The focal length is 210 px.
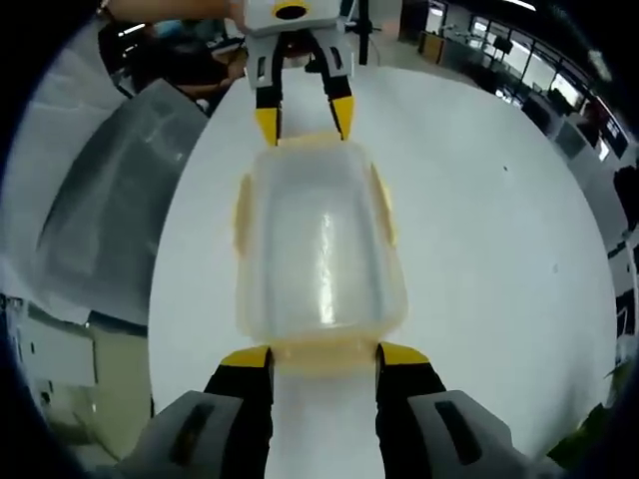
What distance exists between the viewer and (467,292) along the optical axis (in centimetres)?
19.0

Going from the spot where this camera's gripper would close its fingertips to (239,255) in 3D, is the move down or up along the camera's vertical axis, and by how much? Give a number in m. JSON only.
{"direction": "up", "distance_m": 0.044}

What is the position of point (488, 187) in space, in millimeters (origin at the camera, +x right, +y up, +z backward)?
(267, 94, -254)

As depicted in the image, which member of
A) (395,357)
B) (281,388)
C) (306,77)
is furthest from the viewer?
(306,77)

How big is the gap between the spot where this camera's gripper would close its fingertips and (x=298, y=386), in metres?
0.091

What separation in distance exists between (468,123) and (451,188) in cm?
26.9

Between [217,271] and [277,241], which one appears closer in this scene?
[277,241]

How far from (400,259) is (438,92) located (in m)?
0.547

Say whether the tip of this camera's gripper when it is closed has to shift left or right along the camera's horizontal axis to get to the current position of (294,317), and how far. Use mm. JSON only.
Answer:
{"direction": "left", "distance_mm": 34}

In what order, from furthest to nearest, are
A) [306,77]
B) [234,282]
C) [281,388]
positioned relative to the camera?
[306,77]
[234,282]
[281,388]

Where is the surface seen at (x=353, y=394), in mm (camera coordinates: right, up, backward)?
(28, -138, -158)

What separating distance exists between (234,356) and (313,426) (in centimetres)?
13.6

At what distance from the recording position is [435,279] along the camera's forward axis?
19.9cm

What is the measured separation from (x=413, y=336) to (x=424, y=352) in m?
0.021

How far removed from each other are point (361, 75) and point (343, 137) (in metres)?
0.448

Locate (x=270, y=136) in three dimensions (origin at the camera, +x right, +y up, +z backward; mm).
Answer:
(-52, 108, -185)

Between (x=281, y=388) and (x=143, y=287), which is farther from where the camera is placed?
(x=143, y=287)

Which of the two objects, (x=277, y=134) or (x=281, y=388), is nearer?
(x=281, y=388)

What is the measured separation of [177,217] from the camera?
248 millimetres

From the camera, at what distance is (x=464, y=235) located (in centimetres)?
22.0

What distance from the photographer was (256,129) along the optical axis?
0.321m

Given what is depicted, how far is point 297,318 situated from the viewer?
0.526ft

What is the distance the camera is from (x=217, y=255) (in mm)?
221

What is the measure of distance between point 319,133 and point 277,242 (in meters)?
0.210

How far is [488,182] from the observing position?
0.849ft

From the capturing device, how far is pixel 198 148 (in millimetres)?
314

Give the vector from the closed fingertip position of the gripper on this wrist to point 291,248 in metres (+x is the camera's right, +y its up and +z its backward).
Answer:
(-0.040, 0.052, -0.060)
